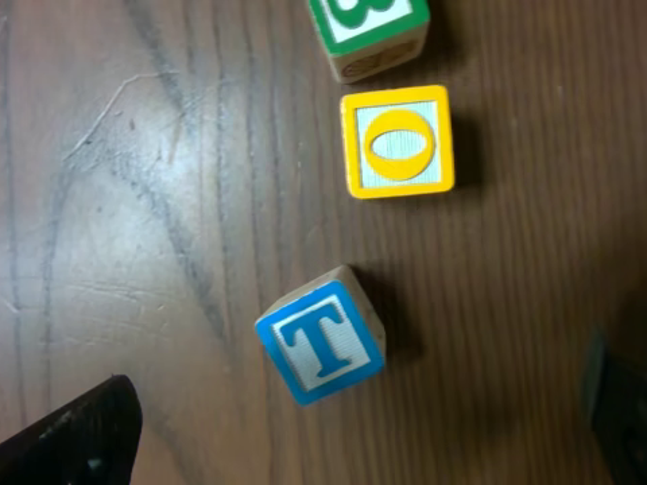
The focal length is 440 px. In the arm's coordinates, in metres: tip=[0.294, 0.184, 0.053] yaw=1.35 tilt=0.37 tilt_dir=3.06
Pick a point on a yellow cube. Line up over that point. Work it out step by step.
Yellow cube: at (398, 140)
Where the gripper would land: (353, 352)
Gap right in the image ≈ 0.012 m
Gap up in the image ≈ 0.061 m
Image right, in the arm's axes = (cos(yaw), sin(yaw)) = (cos(1.35), sin(1.35)) = (0.219, 0.976)
Image up, in the arm's axes = (-sin(yaw), cos(yaw)) = (-0.976, 0.219)
Move = gap right * image right + gap up * image up = 0.012 * (0.219, 0.976) + 0.061 * (-0.976, 0.219) = (-0.057, 0.025) m
Goal = tip + move = (0.294, 0.184) + (-0.057, 0.025) = (0.237, 0.209) m
Distance to move = sqrt((-0.057)^2 + 0.025^2) = 0.062 m
Lined up to begin with (within 0.02 m)? 0.062 >= 0.02, so no
